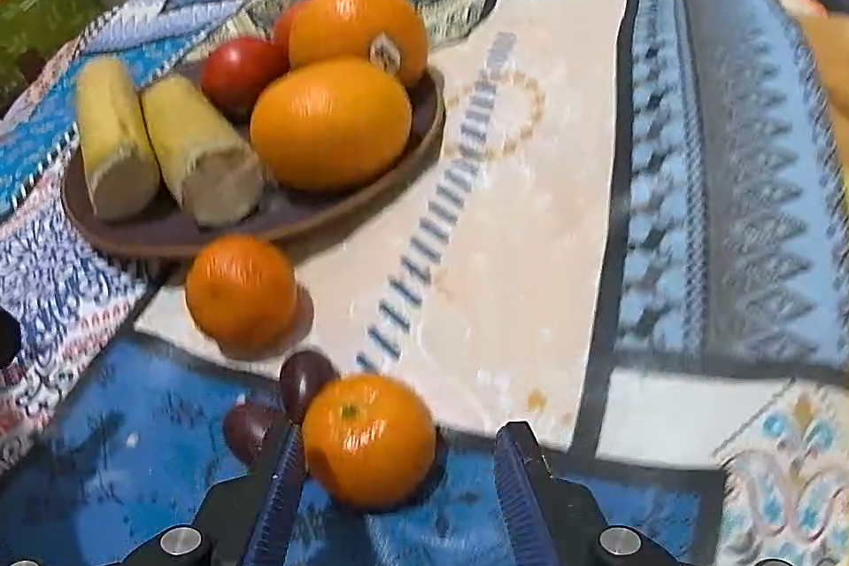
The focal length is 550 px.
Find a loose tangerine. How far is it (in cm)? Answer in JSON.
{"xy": [367, 438], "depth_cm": 13.0}
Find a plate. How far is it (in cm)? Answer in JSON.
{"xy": [412, 144], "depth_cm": 22.3}
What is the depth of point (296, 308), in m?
0.192
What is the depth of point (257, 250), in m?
0.174
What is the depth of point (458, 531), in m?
0.134
